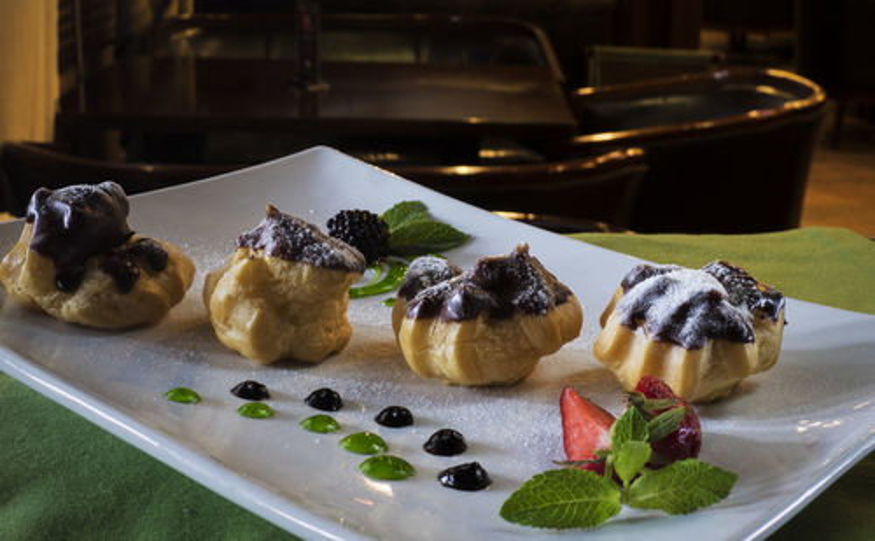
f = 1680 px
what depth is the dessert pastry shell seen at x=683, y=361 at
The camera is 49.5 cm from the dessert pastry shell seen at x=683, y=361.
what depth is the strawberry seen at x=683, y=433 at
The camera is 45.9 cm from the strawberry seen at x=683, y=433.
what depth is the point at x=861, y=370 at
The camera is 52.5 cm from the point at x=861, y=370.
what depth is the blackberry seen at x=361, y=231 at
The camera is 62.4 cm from the blackberry seen at x=361, y=231.
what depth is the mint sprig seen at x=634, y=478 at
The camera is 44.9 cm from the mint sprig seen at x=634, y=478.
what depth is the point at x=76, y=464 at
The camera is 49.0 cm from the point at x=76, y=464.
